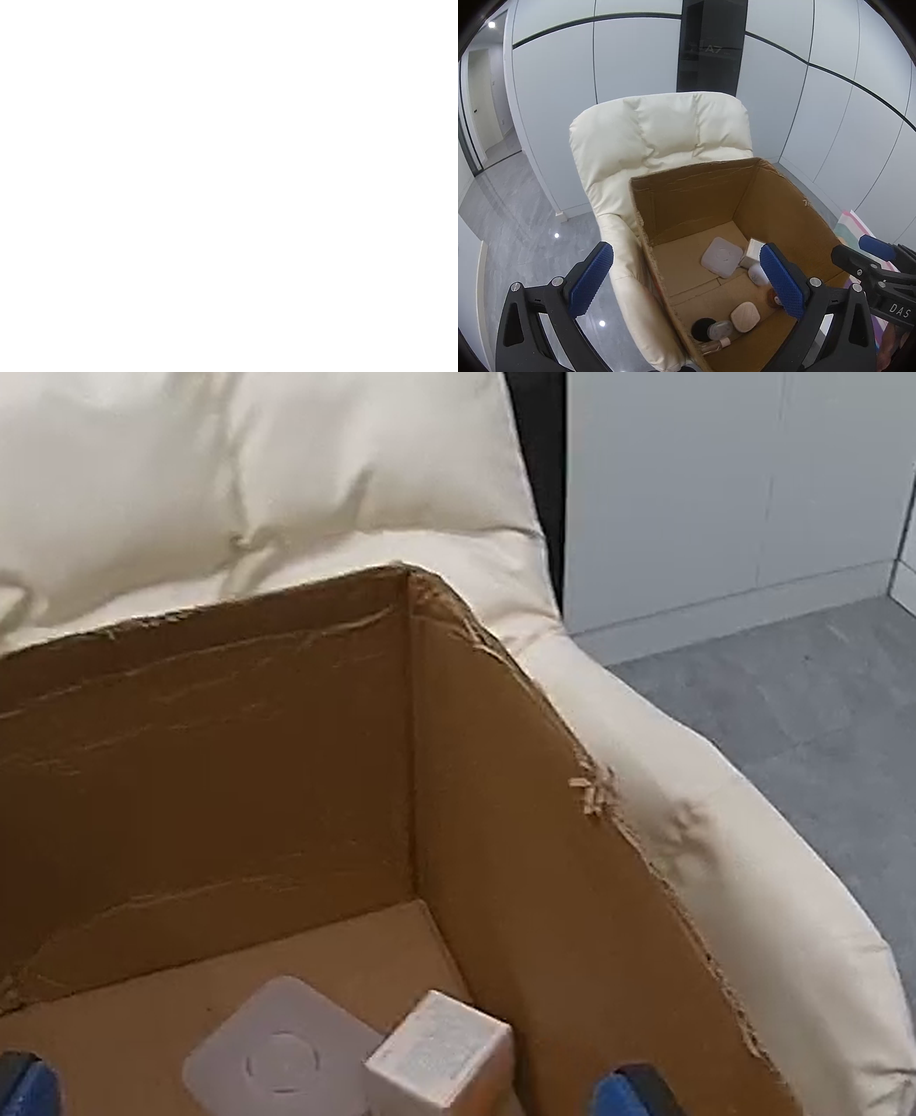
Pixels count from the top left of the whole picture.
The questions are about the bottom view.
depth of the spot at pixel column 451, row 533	0.506 metres
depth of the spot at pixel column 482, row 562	0.504 metres
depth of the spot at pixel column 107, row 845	0.385 metres
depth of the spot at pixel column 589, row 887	0.269 metres
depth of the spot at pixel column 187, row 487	0.478 metres
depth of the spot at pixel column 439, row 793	0.396 metres
